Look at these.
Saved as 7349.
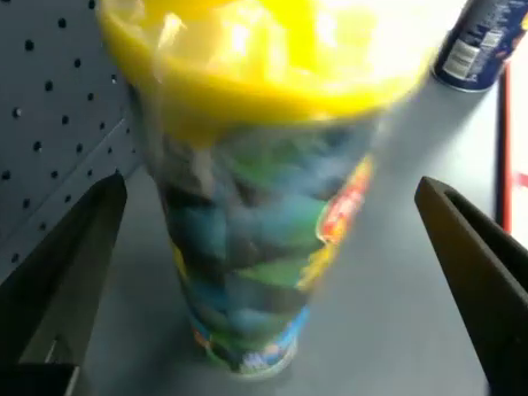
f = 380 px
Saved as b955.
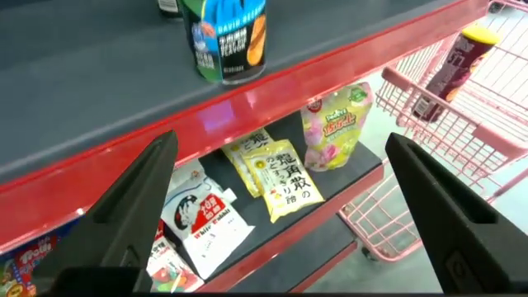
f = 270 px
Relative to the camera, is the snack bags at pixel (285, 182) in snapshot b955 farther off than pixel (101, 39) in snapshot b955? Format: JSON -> {"value": true}
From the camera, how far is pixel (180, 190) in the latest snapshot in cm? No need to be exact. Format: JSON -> {"value_cm": 57}
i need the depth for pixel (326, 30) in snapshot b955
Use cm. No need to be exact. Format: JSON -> {"value_cm": 27}
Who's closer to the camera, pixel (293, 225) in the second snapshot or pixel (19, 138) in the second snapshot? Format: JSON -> {"value": "pixel (19, 138) in the second snapshot"}
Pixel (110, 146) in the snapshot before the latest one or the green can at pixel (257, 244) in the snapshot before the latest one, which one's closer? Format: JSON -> {"value": "green can at pixel (257, 244) in the snapshot before the latest one"}
